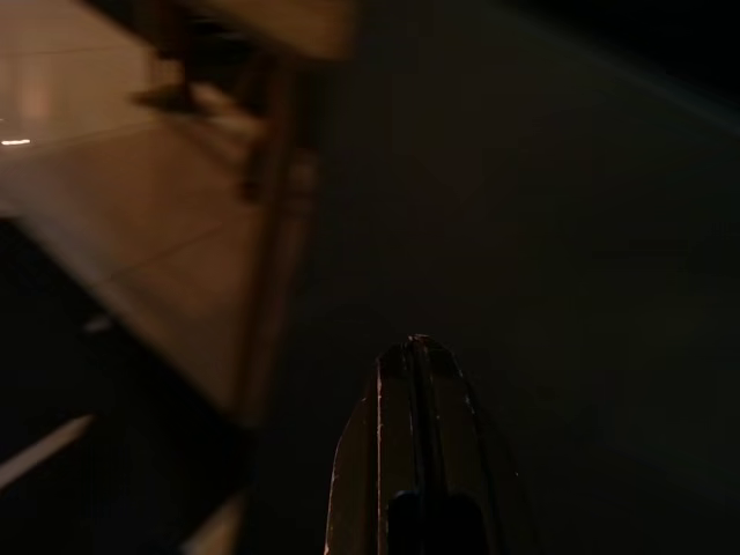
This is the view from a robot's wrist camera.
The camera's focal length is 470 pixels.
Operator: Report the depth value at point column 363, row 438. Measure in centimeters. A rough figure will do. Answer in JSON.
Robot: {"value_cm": 8}
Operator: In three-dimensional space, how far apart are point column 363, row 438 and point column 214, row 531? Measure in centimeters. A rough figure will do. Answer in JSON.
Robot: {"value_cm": 87}
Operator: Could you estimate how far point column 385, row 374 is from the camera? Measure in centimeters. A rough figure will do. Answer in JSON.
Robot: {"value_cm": 9}
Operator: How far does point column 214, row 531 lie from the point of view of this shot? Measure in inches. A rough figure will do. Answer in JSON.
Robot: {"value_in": 31}
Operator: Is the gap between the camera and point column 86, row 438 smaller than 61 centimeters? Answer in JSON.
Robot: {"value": false}
